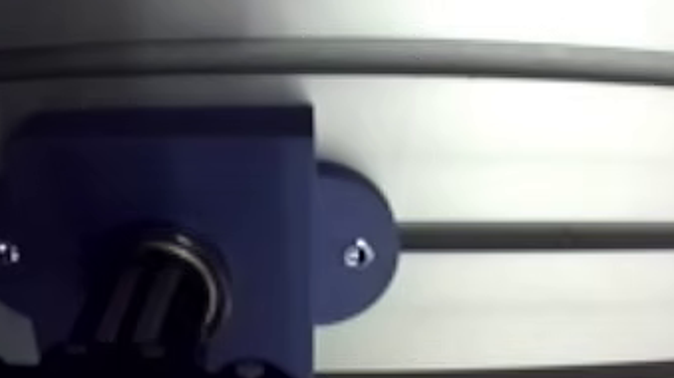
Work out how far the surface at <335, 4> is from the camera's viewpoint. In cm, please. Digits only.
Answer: 18.2
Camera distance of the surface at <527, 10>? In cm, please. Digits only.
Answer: 18.5
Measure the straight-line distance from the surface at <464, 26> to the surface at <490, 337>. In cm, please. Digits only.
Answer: 9.4
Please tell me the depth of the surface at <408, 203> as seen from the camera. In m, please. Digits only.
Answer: 0.205
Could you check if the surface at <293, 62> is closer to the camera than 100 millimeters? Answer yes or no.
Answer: No
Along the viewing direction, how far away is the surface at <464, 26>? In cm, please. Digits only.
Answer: 18.6
